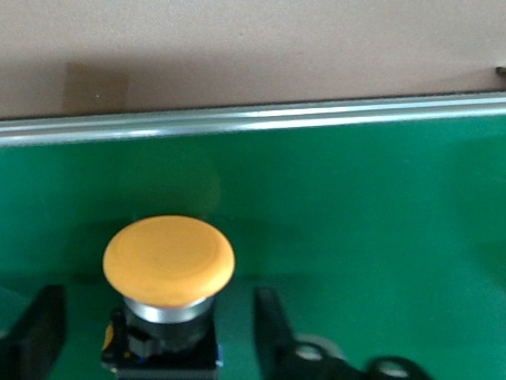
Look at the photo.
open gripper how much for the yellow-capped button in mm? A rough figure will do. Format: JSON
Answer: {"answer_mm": 38}
